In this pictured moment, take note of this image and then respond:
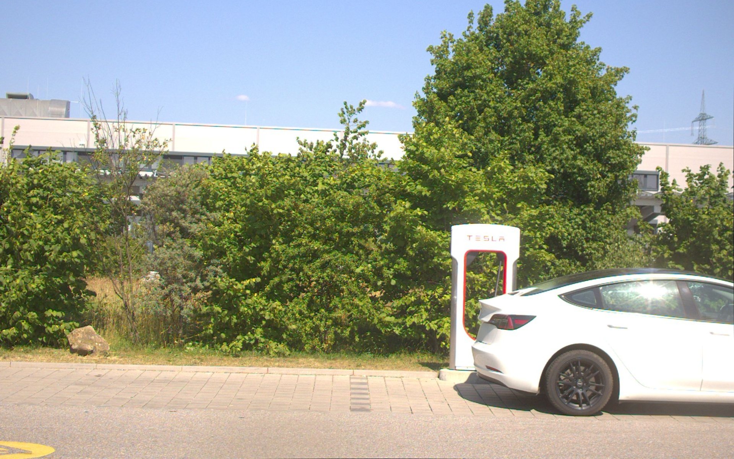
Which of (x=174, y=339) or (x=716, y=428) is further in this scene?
(x=174, y=339)

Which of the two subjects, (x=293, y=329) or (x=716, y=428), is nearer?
(x=716, y=428)

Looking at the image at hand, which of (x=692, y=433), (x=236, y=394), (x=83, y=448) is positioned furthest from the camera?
(x=236, y=394)

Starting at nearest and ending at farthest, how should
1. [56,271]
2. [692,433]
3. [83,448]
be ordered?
[83,448], [692,433], [56,271]

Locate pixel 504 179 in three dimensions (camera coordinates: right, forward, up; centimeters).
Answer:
(207, 1936, 67)

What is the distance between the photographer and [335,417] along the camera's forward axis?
11.9 metres

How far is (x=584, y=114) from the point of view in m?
20.1

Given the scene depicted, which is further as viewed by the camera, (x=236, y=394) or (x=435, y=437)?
(x=236, y=394)

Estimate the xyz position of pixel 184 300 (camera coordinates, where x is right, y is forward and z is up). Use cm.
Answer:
(-247, 1795, -102)

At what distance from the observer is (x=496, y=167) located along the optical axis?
65.1ft

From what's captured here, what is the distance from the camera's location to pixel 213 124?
7824 cm

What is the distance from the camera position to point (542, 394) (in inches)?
510

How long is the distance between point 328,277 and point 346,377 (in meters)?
2.46

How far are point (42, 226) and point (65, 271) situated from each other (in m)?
0.71

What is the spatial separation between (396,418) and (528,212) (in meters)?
6.70

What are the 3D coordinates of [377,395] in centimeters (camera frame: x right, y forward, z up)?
(14, 1386, -179)

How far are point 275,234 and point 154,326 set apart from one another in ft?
8.82

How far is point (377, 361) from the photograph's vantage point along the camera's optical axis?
16.9 metres

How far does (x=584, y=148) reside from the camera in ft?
65.8

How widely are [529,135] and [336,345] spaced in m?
4.60

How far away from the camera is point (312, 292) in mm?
18300

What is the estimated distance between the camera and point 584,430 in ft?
37.8

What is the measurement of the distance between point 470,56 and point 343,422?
10500 millimetres
